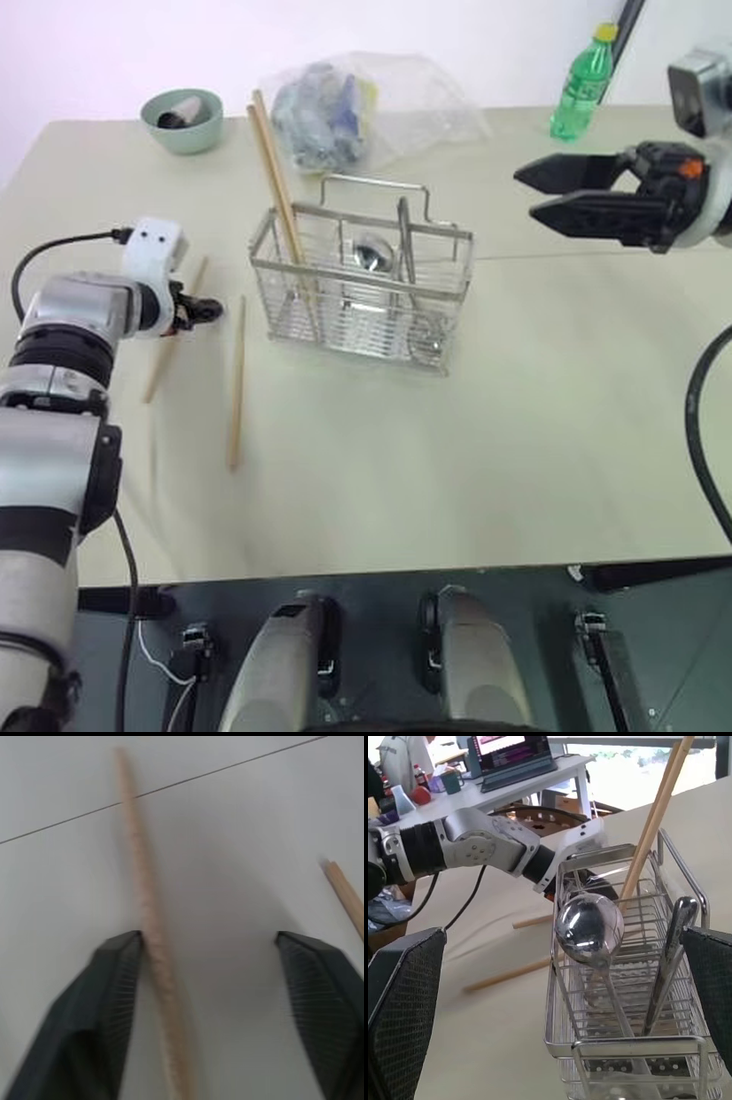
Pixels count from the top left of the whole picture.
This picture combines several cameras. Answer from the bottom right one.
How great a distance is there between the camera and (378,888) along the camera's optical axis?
351mm

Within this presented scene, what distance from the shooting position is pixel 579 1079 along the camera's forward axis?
18.6 cm

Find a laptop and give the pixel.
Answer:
[506,741]

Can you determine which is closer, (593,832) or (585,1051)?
(585,1051)

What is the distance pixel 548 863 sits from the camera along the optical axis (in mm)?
425

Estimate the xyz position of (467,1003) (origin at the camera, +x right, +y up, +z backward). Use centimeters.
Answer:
(-9.5, -9.8, -39.6)

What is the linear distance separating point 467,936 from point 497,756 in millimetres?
1222

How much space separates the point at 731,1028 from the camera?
8.2cm

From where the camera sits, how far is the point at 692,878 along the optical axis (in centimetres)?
18.4

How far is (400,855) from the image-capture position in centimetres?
35.9

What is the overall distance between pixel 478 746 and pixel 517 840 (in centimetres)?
126.0

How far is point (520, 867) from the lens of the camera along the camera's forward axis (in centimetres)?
42.8

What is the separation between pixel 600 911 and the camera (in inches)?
8.70

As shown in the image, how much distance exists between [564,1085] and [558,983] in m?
0.06

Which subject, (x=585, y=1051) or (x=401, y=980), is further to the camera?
(x=585, y=1051)

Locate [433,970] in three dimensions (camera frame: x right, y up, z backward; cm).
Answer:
(-3.0, -1.4, -8.7)

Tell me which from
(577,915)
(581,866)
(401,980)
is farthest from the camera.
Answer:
(581,866)

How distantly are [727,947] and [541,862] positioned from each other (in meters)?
0.35
